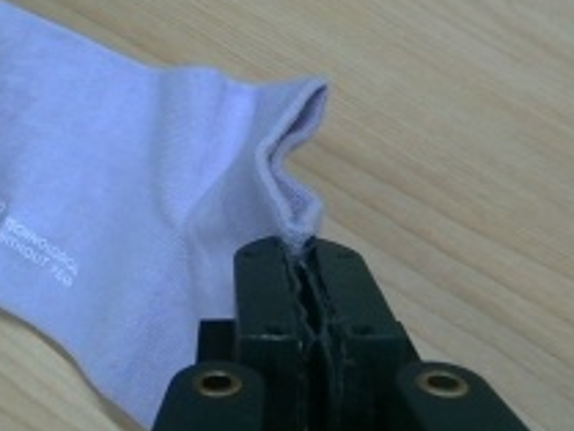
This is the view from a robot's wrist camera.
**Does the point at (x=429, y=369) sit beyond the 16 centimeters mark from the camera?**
no

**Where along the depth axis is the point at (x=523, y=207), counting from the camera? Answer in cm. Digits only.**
18.1

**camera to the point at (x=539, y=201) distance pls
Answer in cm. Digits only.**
18.2

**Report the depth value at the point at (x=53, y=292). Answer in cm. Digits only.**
16.4

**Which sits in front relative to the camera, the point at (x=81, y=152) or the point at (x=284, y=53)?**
point at (x=81, y=152)

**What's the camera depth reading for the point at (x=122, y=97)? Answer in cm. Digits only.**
18.2

